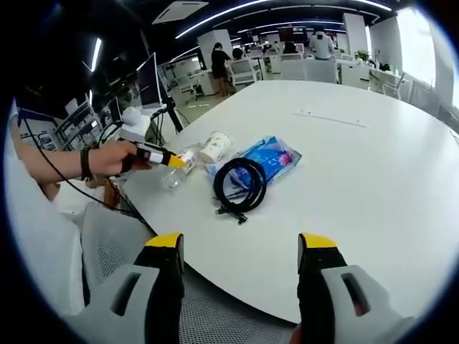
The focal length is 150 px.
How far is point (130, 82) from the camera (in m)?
3.743
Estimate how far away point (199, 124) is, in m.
0.666
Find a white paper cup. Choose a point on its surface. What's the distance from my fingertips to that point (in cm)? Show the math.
Where the fingertips would meet: pixel (249, 229), depth ≈ 12.8 cm
White paper cup: pixel (219, 143), depth ≈ 39.1 cm
Ahead = object depth − fingertip depth = 39.1 − 12.8 = 26.3 cm
Right of the fingertips ≈ -5.7 cm
Down from the fingertips ≈ -11.8 cm
Straight-line distance = √(ahead² + right² + down²) = √(26.3² + (-5.7)² + (-11.8)²) = 29.4 cm
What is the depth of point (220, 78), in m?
3.272
